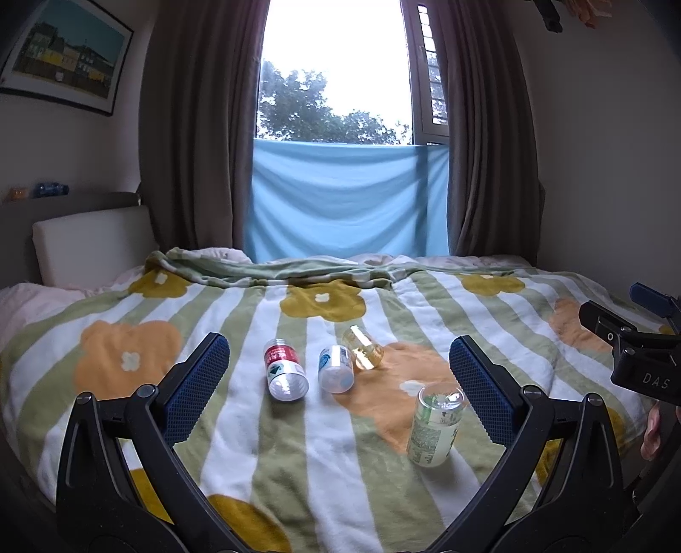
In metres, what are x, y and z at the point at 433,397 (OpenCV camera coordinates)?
(0.108, 0.159, 0.264)

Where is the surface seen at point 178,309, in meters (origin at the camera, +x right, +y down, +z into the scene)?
(-0.421, 0.124, 0.579)

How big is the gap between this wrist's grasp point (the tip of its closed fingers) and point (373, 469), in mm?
260

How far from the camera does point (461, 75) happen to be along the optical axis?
100.4 centimetres

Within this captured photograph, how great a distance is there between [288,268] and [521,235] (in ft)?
4.165

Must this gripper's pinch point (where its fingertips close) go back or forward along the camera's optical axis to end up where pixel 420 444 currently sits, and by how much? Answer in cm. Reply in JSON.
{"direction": "forward", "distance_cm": 12.2}

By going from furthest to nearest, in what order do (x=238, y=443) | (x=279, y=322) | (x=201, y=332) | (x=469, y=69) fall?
(x=469, y=69), (x=279, y=322), (x=201, y=332), (x=238, y=443)

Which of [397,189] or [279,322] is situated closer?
[279,322]

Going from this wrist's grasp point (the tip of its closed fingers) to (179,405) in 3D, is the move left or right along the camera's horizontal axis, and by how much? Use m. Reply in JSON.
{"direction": "left", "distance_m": 0.053}

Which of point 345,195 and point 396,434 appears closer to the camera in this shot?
point 396,434

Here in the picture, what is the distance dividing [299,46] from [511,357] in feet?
5.433

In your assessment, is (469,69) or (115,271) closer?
(115,271)

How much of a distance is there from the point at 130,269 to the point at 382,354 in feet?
3.215

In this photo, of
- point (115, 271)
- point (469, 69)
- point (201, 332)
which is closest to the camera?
point (201, 332)

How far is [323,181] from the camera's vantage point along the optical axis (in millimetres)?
1270

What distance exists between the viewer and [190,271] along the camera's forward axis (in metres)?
0.789

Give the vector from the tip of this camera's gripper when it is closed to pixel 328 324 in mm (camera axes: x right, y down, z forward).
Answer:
(-31, 122, 507)

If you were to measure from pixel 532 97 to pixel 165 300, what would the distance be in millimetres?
1924

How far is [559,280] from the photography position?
0.661 meters

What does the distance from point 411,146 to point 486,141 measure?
0.408m

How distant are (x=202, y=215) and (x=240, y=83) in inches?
24.88

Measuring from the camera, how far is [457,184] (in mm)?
1191

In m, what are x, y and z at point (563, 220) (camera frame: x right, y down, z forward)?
(1.140, -0.210, 0.973)

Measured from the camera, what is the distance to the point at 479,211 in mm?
1169

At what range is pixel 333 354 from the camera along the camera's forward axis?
0.436m

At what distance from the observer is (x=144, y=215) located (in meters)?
0.945

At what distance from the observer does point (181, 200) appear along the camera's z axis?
3.401 feet
